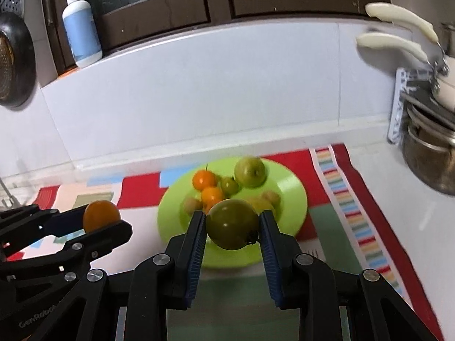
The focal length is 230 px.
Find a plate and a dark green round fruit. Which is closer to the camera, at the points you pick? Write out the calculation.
Plate: at (293, 193), depth ≈ 31.8 cm
Dark green round fruit: at (232, 223), depth ≈ 10.9 cm
Depths: 10.9 < 31.8
Closer: dark green round fruit
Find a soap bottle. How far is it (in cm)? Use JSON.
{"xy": [81, 25], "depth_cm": 29.2}
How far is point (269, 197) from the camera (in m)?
0.305
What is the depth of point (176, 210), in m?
0.332
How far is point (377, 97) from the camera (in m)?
0.378
